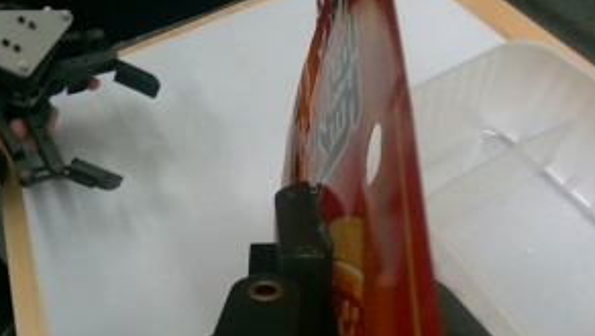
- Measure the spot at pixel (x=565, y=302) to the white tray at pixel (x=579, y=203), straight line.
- 3.3 inches
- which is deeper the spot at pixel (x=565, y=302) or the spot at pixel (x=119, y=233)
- the spot at pixel (x=119, y=233)
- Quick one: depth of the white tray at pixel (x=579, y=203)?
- 13.9 inches
